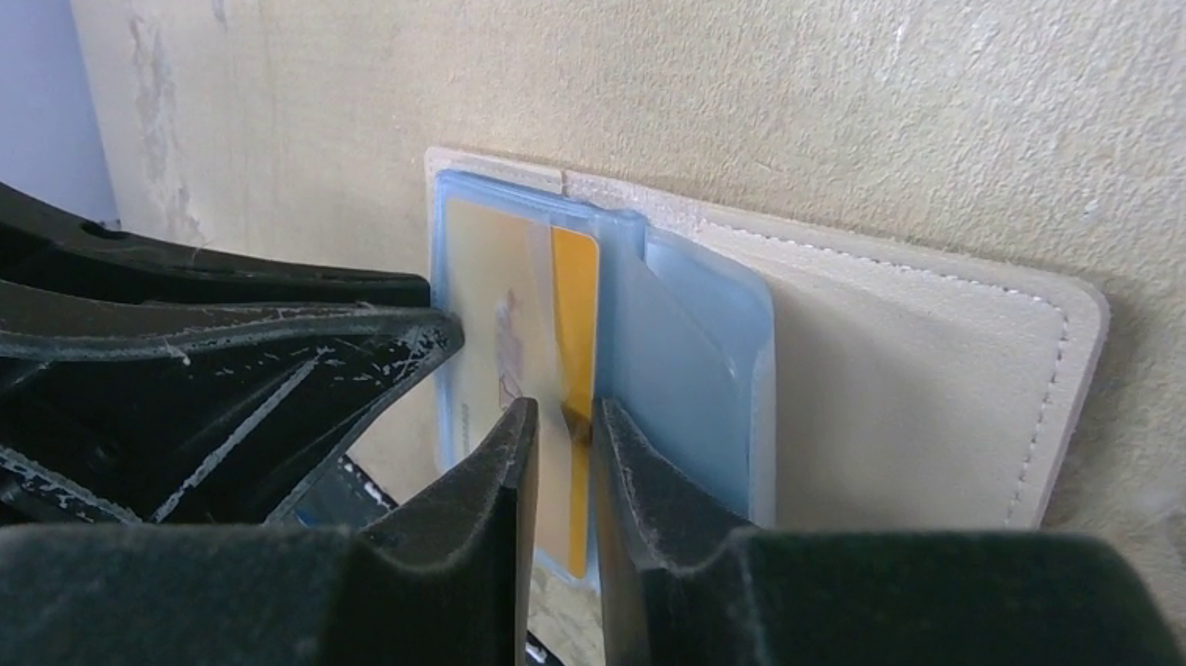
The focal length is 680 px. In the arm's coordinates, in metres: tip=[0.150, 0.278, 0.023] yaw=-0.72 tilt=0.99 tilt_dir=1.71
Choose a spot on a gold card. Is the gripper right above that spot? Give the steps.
Gold card: pixel (578, 299)
Going straight down, the gripper lands at: (612, 392)
Offset right in the image ~ -0.004 m
Offset up in the image ~ 0.022 m
Image right, in the arm's axes = (cos(yaw), sin(yaw)) = (cos(-0.72), sin(-0.72)) = (0.752, -0.659)
Image up, in the arm's axes = (-sin(yaw), cos(yaw)) = (0.659, 0.752)
Move = offset right * image right + offset up * image up = -0.004 * (0.752, -0.659) + 0.022 * (0.659, 0.752) = (0.011, 0.019) m
New position = tip + move = (0.150, 0.278) + (0.011, 0.019) = (0.161, 0.297) m
Distance to move = sqrt(0.011**2 + 0.019**2) = 0.022 m
Lined up (within 0.02 m)? 0.022 >= 0.02, so no
